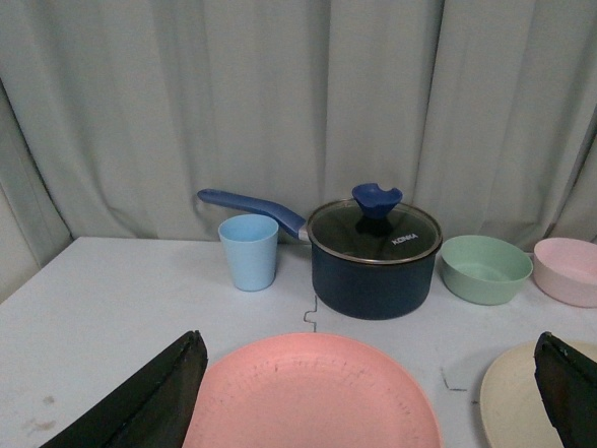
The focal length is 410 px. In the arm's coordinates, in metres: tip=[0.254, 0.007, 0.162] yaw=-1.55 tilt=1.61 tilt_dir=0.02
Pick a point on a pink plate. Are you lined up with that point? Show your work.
Pink plate: pixel (314, 416)
Going straight down, the gripper lands: below the image
Offset right in the image ~ -0.009 m
Offset up in the image ~ 0.184 m
Image right, in the arm's axes = (cos(yaw), sin(yaw)) = (cos(-1.55), sin(-1.55)) = (0.021, -1.000)
Image up, in the arm's axes = (-sin(yaw), cos(yaw)) = (1.000, 0.021)
Move = offset right * image right + offset up * image up = -0.009 * (0.021, -1.000) + 0.184 * (1.000, 0.021) = (0.184, 0.013) m
Goal = tip + move = (0.254, 0.007) + (0.184, 0.013) = (0.438, 0.020) m
Length of the move = sqrt(0.184**2 + 0.013**2) = 0.184 m
Lined up (within 0.02 m)? 0.184 >= 0.02, so no
